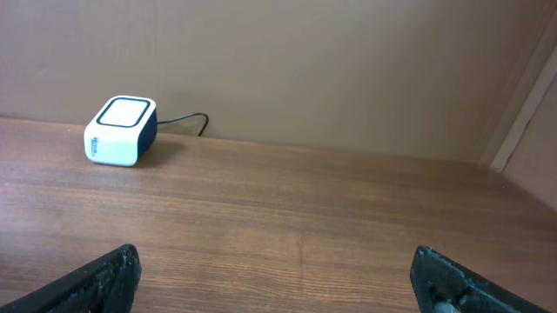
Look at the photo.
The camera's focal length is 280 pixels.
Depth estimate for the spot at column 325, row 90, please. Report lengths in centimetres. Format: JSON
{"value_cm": 59.2}
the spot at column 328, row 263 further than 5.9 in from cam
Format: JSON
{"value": true}
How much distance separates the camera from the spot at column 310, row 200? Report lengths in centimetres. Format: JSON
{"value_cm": 45.5}
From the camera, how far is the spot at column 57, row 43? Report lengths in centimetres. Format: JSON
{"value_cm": 55.0}
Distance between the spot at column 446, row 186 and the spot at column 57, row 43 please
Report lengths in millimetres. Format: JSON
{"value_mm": 818}
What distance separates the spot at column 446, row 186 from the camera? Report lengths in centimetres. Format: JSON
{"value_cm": 55.3}
